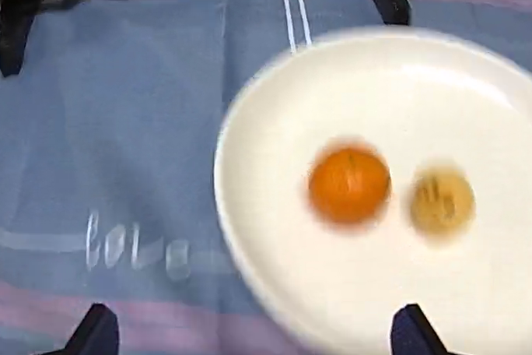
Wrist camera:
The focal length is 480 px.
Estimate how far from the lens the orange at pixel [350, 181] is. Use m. ~0.243 m
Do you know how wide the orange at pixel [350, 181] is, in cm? ~4.3 cm
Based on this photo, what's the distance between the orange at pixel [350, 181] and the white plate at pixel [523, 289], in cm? ~12.2 cm
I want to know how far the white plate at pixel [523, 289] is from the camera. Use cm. ~23.8 cm
